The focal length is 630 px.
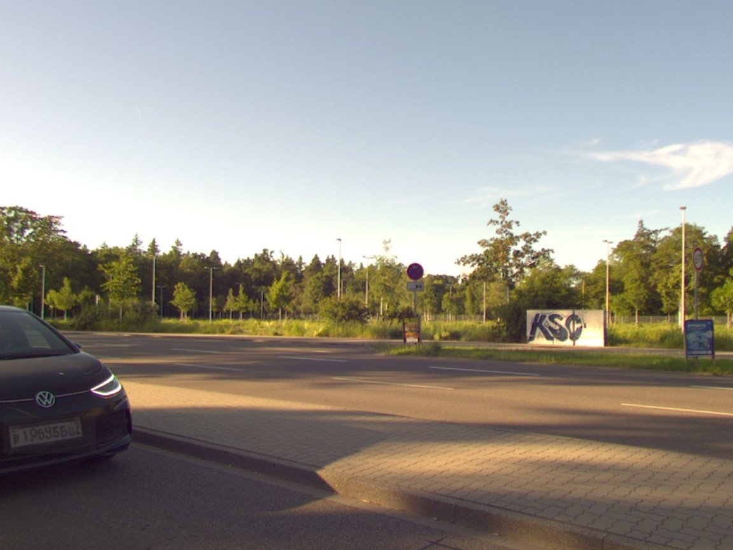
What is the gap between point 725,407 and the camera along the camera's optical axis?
361 inches

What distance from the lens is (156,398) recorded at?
9.28 meters

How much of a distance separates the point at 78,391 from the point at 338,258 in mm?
53782

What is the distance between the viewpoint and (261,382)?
42.6 ft

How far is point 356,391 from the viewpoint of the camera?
11509 mm

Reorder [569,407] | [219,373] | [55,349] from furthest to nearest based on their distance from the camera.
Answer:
[219,373] → [569,407] → [55,349]

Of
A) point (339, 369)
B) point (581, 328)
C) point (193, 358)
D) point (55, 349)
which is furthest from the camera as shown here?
point (581, 328)

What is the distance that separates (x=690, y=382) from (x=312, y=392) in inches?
301

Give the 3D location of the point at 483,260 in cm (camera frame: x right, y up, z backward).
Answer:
(539, 66, -2919)

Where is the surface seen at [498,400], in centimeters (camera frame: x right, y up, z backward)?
(208, -193, -998)

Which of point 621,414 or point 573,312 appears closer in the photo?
point 621,414

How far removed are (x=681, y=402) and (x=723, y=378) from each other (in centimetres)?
524

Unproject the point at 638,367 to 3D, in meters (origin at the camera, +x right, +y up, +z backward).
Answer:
(6.96, -2.28, -16.19)

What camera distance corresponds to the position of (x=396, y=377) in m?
13.8

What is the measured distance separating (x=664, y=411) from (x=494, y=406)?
2314 millimetres

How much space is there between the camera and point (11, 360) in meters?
5.62

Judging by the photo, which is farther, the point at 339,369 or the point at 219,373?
the point at 339,369

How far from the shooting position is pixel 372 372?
49.2 feet

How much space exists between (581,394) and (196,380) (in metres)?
7.70

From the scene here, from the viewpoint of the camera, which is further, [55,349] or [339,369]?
[339,369]

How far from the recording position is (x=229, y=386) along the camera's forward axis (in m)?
12.2

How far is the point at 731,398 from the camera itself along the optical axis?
10.2 metres

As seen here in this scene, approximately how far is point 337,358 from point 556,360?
6.78 meters
